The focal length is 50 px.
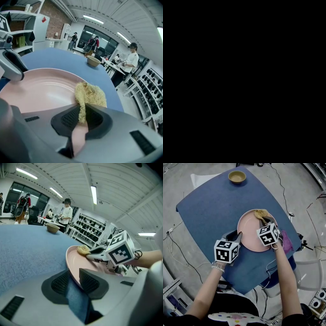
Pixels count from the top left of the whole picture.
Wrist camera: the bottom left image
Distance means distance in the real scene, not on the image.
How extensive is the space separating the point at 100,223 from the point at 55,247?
131.04 inches

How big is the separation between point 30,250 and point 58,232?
331 millimetres

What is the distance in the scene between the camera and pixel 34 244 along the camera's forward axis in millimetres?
132

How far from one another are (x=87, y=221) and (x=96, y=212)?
1.12 metres

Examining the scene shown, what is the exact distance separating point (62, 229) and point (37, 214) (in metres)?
1.33

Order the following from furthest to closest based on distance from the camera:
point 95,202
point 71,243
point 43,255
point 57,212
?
point 57,212 > point 95,202 > point 71,243 > point 43,255

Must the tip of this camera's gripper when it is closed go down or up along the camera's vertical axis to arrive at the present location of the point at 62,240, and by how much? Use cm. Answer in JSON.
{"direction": "up", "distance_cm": 7.8}

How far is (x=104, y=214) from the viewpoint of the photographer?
3.12m

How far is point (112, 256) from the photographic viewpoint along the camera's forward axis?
0.13m

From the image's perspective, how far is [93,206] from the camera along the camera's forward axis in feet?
9.18

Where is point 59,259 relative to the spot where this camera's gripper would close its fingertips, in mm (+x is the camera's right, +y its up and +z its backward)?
(-66, -1, -43)

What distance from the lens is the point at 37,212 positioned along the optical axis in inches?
49.17

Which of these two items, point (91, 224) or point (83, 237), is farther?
point (83, 237)

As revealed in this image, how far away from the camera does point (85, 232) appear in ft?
10.75

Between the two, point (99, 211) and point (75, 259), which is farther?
point (99, 211)

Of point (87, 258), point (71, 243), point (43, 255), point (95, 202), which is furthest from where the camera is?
point (95, 202)

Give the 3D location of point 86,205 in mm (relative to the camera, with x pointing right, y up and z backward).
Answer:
(508, 3008, -3207)

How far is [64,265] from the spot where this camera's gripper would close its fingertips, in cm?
5.9

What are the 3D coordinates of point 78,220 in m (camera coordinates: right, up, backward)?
(-0.155, 1.694, -3.188)

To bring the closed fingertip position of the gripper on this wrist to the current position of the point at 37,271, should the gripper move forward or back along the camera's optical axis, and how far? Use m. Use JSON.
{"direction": "back", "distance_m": 0.036}

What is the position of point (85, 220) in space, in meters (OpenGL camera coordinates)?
(0.331, 1.660, -3.164)

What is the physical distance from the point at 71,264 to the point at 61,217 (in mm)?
1652

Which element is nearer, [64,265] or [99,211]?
[64,265]

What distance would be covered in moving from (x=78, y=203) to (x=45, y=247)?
4.61 m

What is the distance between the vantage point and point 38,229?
25.2 cm

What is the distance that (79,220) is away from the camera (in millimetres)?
3215

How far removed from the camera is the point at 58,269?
11.9cm
